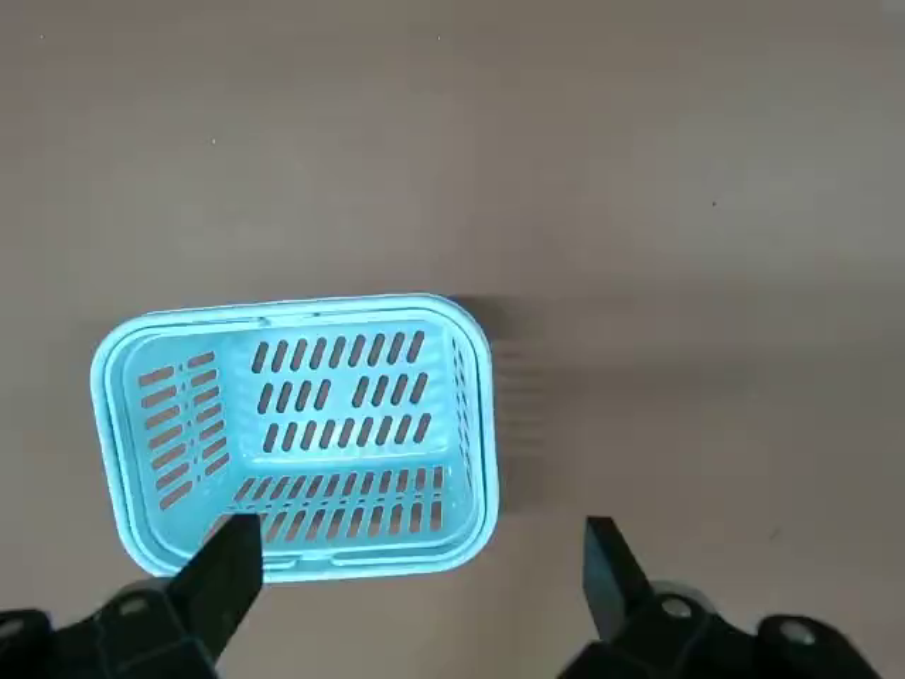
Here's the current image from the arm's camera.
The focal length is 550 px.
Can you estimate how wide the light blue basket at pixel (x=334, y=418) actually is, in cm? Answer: 32.0 cm
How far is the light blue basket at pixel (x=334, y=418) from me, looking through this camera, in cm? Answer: 62.7 cm
